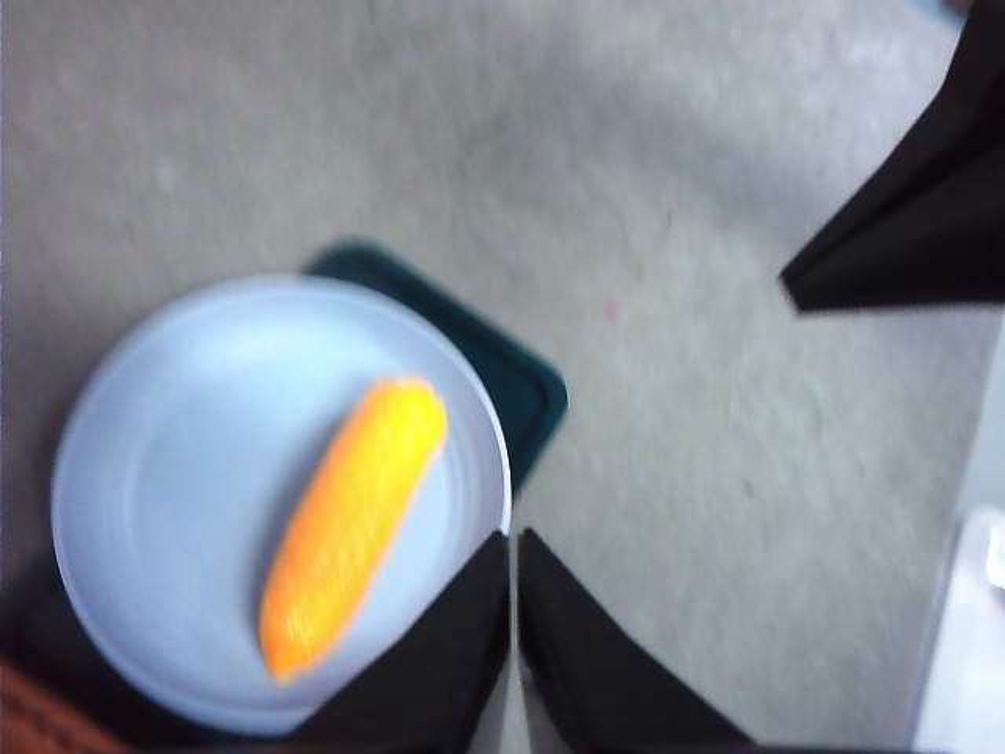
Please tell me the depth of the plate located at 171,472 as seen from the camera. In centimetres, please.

Its depth is about 34.5 cm.

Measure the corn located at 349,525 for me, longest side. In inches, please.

I'd say 6.1 in.

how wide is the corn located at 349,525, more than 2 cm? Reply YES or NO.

YES

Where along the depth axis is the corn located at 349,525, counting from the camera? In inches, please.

Close to 12.8 in.

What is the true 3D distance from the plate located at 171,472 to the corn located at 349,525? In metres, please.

~0.095 m

